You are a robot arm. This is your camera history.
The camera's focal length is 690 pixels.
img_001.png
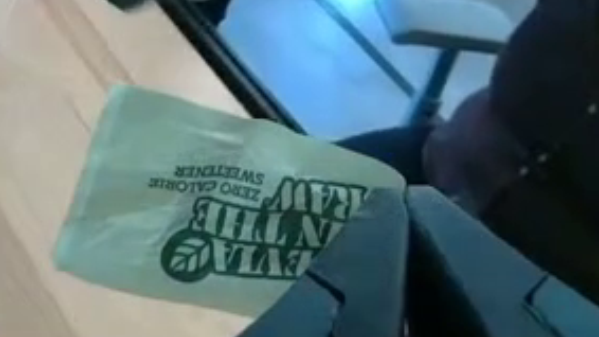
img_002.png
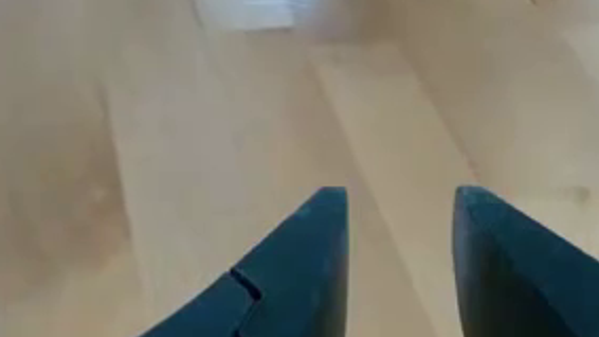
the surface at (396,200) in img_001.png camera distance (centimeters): 10.1
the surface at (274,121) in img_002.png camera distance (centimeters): 28.7
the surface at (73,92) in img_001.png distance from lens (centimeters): 41.2
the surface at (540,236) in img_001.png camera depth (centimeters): 79.1
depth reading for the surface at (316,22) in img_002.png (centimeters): 33.2
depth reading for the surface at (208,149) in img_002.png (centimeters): 27.3
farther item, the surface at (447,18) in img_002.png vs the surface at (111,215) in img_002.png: surface at (447,18) in img_002.png
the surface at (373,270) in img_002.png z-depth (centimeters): 25.0
